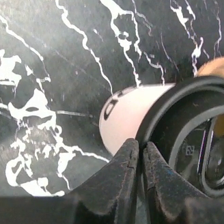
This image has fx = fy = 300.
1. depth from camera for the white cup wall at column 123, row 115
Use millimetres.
about 195 millimetres
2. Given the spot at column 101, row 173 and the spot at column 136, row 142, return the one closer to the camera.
the spot at column 101, row 173
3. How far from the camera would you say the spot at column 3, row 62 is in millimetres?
about 217 millimetres
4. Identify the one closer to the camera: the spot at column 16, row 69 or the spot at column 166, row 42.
the spot at column 16, row 69
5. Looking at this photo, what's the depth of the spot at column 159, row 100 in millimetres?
about 147 millimetres
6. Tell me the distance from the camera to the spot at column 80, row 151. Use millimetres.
about 253 millimetres
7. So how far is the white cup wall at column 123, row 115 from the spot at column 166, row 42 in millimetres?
about 111 millimetres
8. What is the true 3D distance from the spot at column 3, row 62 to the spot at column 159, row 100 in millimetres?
about 125 millimetres
